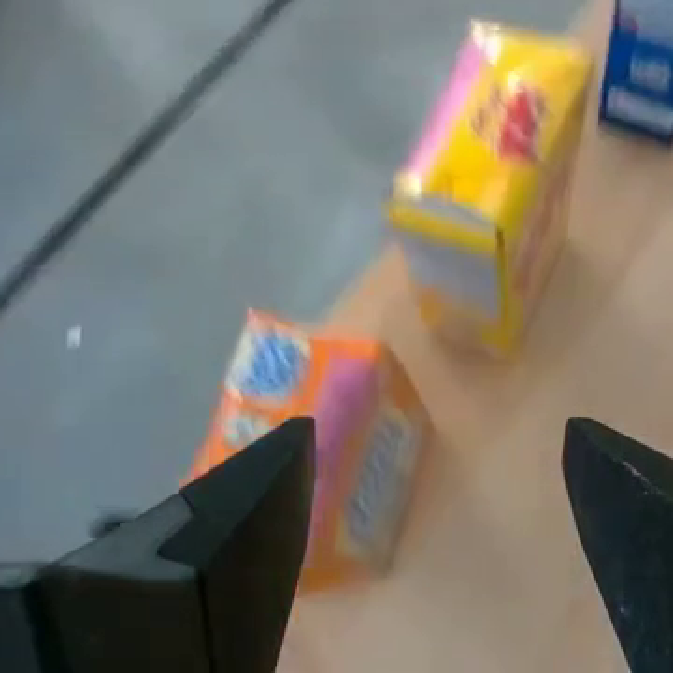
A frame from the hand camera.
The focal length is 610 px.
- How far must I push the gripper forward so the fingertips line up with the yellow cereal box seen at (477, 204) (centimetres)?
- ~7.8 centimetres
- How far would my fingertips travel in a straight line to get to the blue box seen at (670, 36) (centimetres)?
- ~22.0 centimetres
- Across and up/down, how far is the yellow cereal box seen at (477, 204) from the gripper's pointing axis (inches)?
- Right: 0.5 inches, up: 1.3 inches
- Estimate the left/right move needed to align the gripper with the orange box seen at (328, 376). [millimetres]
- Left: 28 millimetres
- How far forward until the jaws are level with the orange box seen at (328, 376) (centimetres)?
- ~5.4 centimetres
